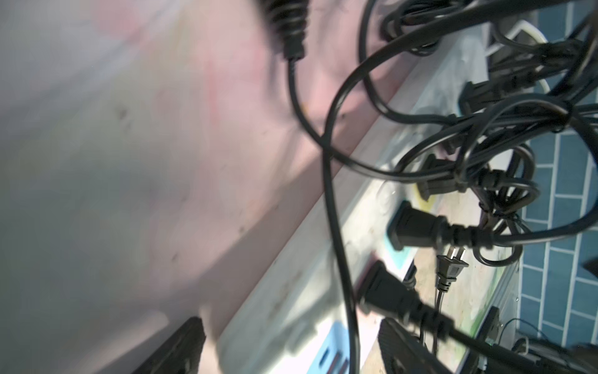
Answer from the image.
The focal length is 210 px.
Q1. Is the distance from the camera to point (510,127) smaller than the distance from the camera to point (46,181)?
[A] No
[B] Yes
A1. [A]

Q2. Need depth of point (198,341) from the camera.
[A] 0.087 metres
[B] 0.044 metres
A2. [A]

Q3. farther from camera: point (51,210) or point (263,29)?
[A] point (263,29)
[B] point (51,210)
A3. [A]

Q4. I want to know how far point (141,298) is from point (510,127).
[A] 0.087 metres
[B] 0.284 metres
[C] 0.191 metres
[D] 0.129 metres
A4. [C]

Q5. Please report the distance between the lens and point (317,332).
[A] 0.066 metres
[B] 0.101 metres
A5. [B]

Q6. How far apart are point (317,332) and point (51,210) in real space, point to point?
[A] 0.112 metres
[B] 0.037 metres
[C] 0.065 metres
[D] 0.193 metres
A6. [A]

